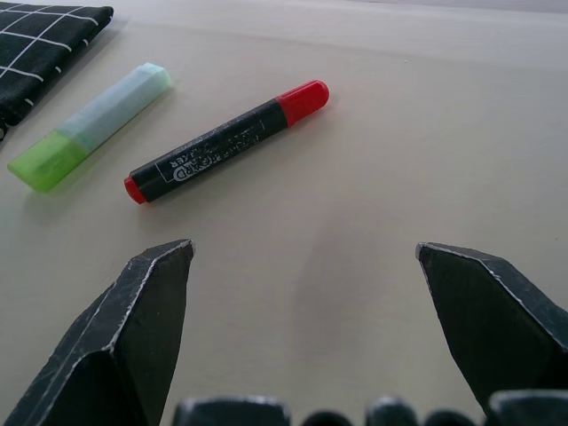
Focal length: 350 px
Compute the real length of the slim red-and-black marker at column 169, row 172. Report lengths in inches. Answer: 4.9
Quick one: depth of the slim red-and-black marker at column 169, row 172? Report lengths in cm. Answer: 18.4
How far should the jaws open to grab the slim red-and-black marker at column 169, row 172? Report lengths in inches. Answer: 0.7
